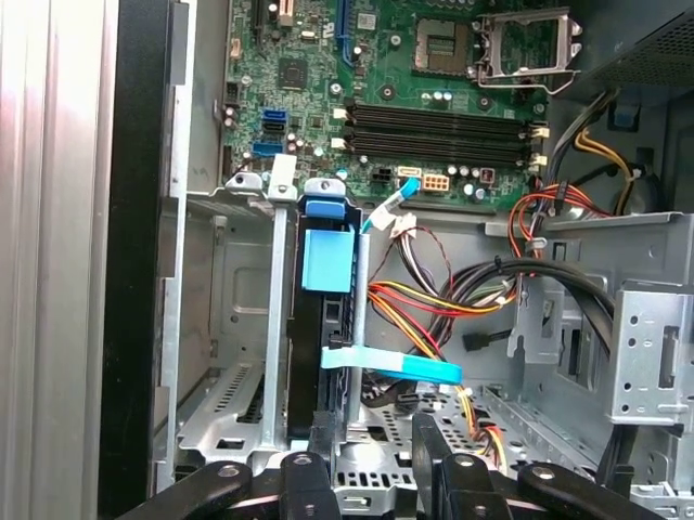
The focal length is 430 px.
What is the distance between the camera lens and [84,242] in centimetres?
33.2

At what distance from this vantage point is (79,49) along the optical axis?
0.324 meters

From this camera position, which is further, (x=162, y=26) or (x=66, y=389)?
(x=66, y=389)

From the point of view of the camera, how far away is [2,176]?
325 millimetres

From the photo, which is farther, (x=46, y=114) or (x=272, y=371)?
(x=46, y=114)

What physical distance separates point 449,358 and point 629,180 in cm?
18.4

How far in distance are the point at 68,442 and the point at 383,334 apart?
26.6cm

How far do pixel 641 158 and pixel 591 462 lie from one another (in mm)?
249

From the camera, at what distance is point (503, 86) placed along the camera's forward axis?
321mm

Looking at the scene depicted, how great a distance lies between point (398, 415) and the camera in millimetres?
278

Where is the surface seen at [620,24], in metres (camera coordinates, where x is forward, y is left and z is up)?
(0.265, -0.171, 0.151)

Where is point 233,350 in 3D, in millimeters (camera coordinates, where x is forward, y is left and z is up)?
(337, 89, -67)

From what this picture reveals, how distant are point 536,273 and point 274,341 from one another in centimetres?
18.7

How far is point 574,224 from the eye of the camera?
277 millimetres

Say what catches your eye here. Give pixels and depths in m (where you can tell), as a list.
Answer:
- motherboard (434, 108): 0.325 m
- disk (326, 265): 0.185 m
- flat blue cable (390, 367)

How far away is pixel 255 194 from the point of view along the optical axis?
0.643 feet

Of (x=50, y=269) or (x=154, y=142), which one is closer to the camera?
(x=154, y=142)

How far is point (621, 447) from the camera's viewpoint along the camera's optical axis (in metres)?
0.211
